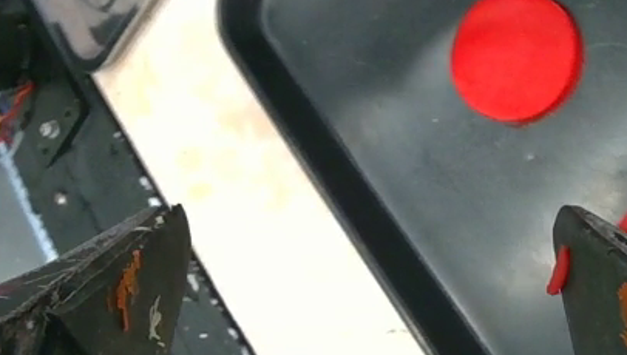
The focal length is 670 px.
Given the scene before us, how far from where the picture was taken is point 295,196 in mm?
395

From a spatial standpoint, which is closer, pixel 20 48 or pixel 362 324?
pixel 362 324

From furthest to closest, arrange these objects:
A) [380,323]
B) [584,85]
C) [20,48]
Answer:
[20,48] > [380,323] > [584,85]

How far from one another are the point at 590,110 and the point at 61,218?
1.333ft

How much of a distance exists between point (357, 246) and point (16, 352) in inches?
10.17

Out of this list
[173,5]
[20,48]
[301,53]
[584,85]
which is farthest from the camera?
[20,48]

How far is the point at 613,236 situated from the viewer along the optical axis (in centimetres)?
11.5

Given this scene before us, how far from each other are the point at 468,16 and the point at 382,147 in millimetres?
83

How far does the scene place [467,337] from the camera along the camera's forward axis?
321mm

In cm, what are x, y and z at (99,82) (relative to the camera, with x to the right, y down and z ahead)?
(-15.8, -7.2, 51.3)

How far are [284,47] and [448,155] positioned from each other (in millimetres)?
126

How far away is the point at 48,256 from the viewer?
55.0 centimetres

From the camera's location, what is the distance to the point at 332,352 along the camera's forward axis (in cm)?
38.2

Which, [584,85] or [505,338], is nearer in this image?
[584,85]

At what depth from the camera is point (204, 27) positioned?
0.441 metres

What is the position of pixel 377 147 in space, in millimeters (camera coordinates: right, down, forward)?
(35, -16, 357)

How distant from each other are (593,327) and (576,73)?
0.193 m

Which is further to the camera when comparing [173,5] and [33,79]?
[33,79]

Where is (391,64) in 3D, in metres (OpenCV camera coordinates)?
(0.042, -0.060, 0.349)

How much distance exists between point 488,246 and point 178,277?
0.206 meters

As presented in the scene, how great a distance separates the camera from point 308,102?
38.3 centimetres

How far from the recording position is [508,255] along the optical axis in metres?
0.311

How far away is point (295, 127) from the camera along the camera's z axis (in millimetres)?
368
